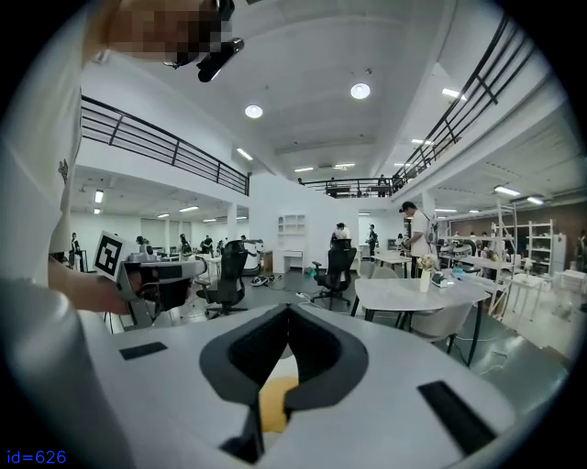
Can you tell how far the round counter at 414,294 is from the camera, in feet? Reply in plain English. The distance between the lens and the round counter at 414,294 is 2.7 feet.
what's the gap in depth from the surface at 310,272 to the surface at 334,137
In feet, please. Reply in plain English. Behind the surface at 310,272, at a greater camera distance, sits the surface at 334,137, by 4.5 feet.
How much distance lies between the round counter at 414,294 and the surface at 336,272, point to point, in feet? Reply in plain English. The distance from the round counter at 414,294 to the surface at 336,272 is 4.1 feet.
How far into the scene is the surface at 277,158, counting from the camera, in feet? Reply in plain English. The surface at 277,158 sits 24.6 feet from the camera.
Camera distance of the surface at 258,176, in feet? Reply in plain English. The distance from the camera to the surface at 258,176 comes out to 16.7 feet.
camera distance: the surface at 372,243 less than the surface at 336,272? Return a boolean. false
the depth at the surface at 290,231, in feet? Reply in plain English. The surface at 290,231 lies at roughly 15.2 feet from the camera.
